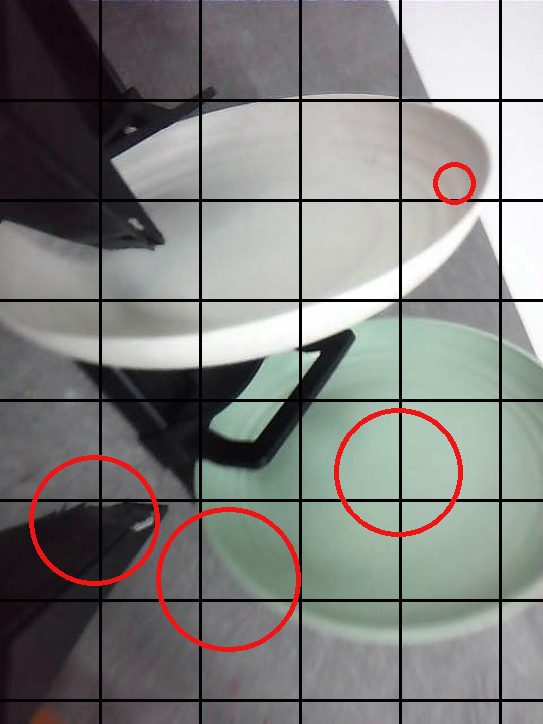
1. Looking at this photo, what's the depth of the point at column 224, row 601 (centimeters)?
about 32.1 cm
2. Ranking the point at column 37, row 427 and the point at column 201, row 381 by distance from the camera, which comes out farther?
the point at column 201, row 381
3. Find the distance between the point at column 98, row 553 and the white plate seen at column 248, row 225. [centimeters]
about 17.9 cm
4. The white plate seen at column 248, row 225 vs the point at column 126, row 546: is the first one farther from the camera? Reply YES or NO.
YES
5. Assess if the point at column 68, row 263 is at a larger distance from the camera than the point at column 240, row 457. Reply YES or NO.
NO
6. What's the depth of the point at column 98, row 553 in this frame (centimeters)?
about 9.5 cm
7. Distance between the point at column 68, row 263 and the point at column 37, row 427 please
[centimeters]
about 8.6 cm
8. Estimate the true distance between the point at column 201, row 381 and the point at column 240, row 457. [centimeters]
about 5.7 cm
